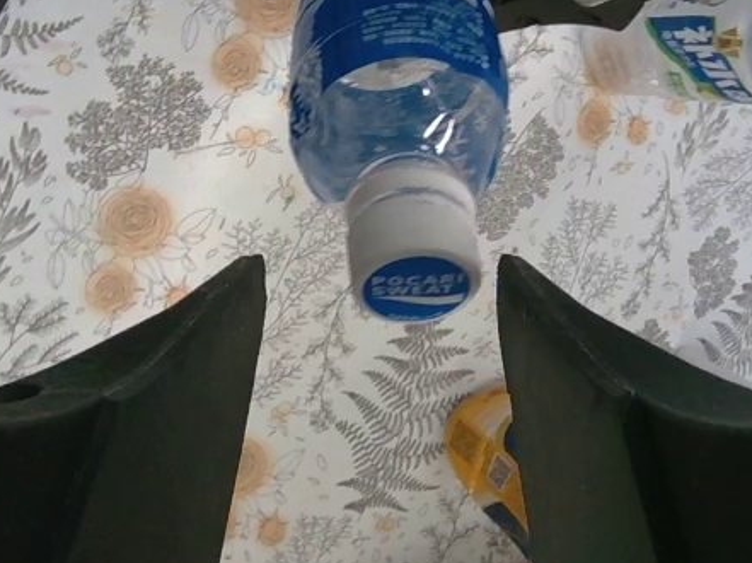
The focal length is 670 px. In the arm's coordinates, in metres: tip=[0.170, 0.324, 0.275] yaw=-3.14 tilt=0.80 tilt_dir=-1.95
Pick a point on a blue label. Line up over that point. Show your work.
Blue label: pixel (413, 289)
Spot straight below the gripper: (379, 271)
Gap right in the image ≈ 0.007 m
Gap up in the image ≈ -0.004 m
Image right, in the arm's axes = (cos(yaw), sin(yaw)) = (cos(-3.14), sin(-3.14)) = (-1.000, -0.002)
Image up, in the arm's axes = (-sin(yaw), cos(yaw)) = (0.002, -1.000)
Move = gap right × image right + gap up × image up = 0.007 × (-1.000, -0.002) + (-0.004) × (0.002, -1.000) = (-0.007, 0.004) m
Target = tip + move = (0.170, 0.324) + (-0.007, 0.004) = (0.163, 0.328) m
Length of the move = √((-0.007)² + 0.004²) = 0.008 m
Already lined up (within 0.02 m)? 0.008 < 0.02, so yes
